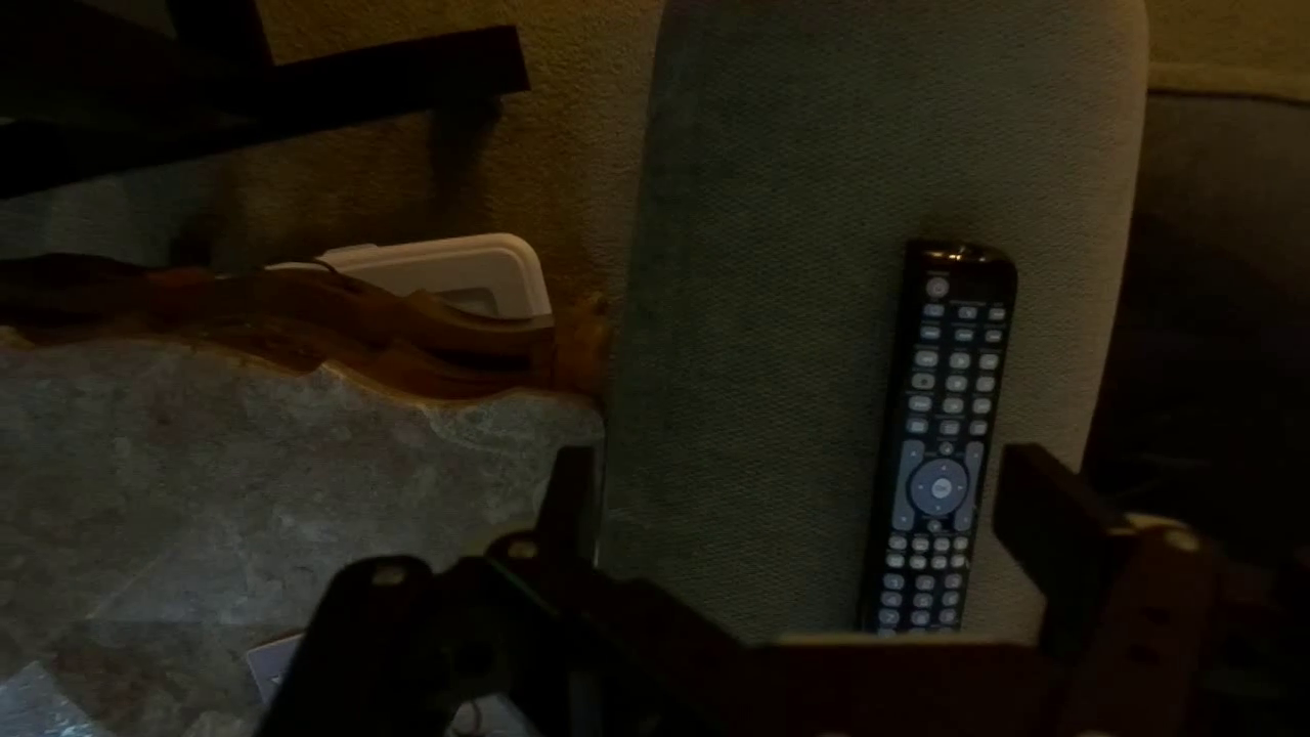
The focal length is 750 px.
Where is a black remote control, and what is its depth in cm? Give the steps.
Position in the image: (957, 279)
Endpoints: (883, 433), (989, 447)
Size in pixels = sqrt((989 - 883)^2 + (447 - 433)^2) = 107 px
Real size: about 4.7 cm
Distance from the camera = focal length * real size / size in pixels = 750 * 4.7 / 107 = 32.9 cm
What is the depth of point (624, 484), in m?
0.407
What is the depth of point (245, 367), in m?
0.453
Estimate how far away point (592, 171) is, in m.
1.019
